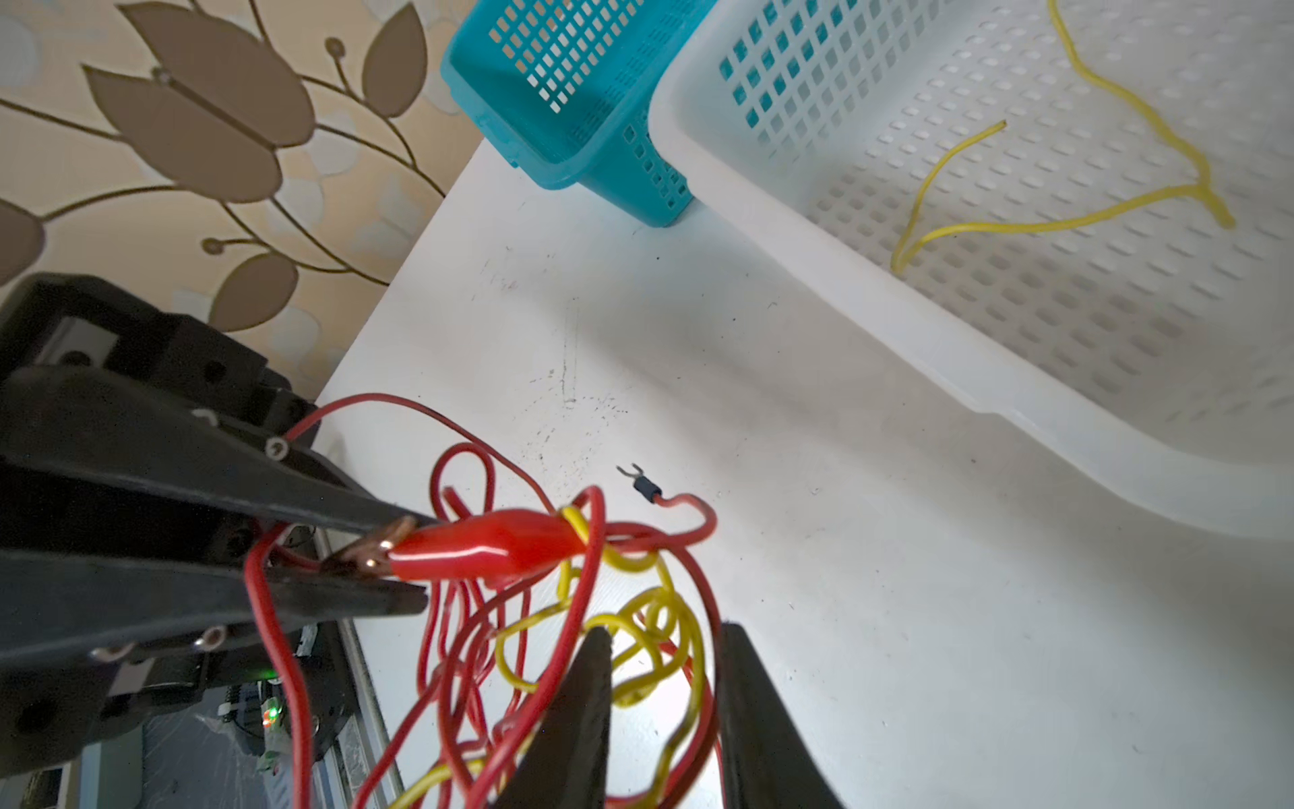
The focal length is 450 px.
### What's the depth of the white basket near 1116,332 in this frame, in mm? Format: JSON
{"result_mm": 187}

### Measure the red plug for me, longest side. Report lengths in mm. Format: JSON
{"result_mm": 38}

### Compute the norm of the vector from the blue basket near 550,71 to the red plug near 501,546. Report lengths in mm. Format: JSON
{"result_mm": 446}

